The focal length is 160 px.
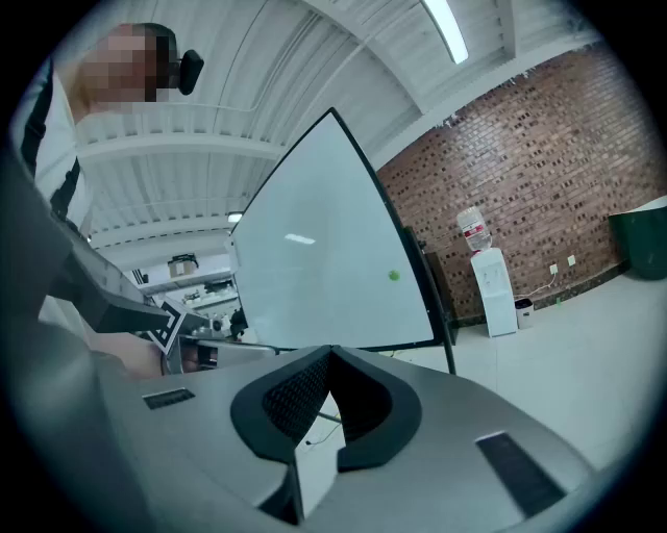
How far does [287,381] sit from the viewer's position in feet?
0.23

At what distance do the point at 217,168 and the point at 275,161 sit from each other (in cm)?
78.4

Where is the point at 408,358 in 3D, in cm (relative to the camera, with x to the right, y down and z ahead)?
(87.8, 105.7, 154.7)

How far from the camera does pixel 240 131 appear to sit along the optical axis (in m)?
1.30

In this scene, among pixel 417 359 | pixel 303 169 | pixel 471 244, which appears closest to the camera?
pixel 303 169

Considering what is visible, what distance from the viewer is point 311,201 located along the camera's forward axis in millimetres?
579

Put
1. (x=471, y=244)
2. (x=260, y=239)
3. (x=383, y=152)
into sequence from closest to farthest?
(x=260, y=239)
(x=471, y=244)
(x=383, y=152)

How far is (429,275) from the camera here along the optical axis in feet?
1.21

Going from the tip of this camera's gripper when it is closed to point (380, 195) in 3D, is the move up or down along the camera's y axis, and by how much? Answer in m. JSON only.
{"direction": "up", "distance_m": 0.259}

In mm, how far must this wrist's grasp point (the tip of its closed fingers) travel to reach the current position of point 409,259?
363

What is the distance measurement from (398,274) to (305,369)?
0.39m

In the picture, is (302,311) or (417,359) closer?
(302,311)

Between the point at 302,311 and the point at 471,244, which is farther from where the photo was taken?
the point at 471,244

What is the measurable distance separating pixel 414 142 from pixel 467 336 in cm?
257.5

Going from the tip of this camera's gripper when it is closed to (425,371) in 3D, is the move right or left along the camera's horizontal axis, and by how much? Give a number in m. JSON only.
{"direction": "right", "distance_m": 0.060}

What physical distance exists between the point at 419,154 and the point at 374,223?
6.984 ft

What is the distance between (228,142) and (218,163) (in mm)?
391

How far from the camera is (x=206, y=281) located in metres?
2.15

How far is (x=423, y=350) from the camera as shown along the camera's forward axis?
5.082 feet

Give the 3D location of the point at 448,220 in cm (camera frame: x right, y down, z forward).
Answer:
(143.8, -56.8, 162.7)

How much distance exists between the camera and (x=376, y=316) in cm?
46.4

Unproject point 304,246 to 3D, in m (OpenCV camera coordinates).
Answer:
(-0.105, -0.081, 0.619)

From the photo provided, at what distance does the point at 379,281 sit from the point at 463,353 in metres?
1.63

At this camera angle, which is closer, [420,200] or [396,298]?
[396,298]

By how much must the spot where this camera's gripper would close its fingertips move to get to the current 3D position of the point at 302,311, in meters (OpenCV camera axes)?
(-0.117, 0.146, 0.561)

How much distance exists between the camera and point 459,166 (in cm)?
137.6

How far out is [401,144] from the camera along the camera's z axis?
1811 mm
